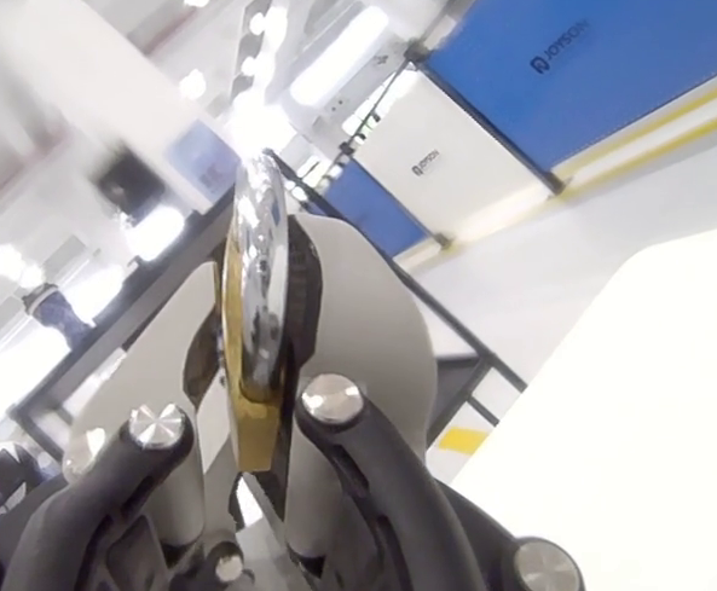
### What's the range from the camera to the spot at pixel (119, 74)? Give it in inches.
125in.

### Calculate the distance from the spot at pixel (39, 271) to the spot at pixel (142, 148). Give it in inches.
148in.

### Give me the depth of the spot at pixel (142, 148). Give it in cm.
320cm.

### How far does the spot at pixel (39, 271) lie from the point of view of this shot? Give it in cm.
609cm.

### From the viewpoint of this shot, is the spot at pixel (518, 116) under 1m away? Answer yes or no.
No.

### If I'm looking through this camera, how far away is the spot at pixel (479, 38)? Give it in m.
3.02m.

